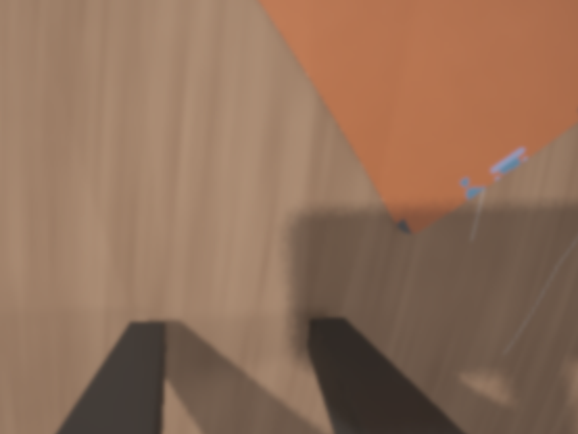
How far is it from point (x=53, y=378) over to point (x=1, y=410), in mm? Approximately 17 millimeters
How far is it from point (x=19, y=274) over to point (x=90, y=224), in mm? Approximately 18 millimeters
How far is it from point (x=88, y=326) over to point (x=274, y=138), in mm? Approximately 50 millimeters
